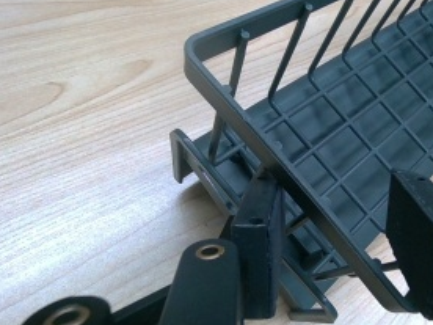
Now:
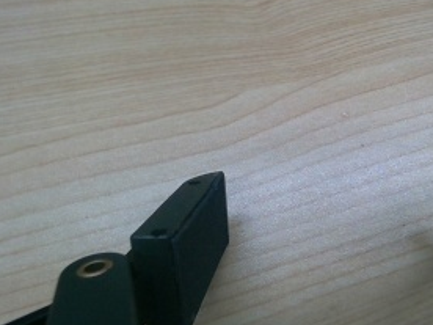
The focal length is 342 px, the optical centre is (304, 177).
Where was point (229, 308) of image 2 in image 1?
out of view
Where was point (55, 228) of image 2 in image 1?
out of view
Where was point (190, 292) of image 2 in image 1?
on the gripper
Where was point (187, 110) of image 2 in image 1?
out of view
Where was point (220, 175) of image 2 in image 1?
out of view
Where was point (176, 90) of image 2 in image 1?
out of view
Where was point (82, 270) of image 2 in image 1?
on the gripper
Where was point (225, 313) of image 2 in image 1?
out of view
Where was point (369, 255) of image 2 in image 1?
out of view
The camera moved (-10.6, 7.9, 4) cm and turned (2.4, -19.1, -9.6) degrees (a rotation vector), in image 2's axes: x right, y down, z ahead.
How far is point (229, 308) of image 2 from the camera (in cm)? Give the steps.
Match in image 1: out of view, so can't triangulate
Depth: about 10.1 cm
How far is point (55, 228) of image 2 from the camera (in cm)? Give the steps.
Match in image 1: out of view, so can't triangulate
Depth: about 10.8 cm
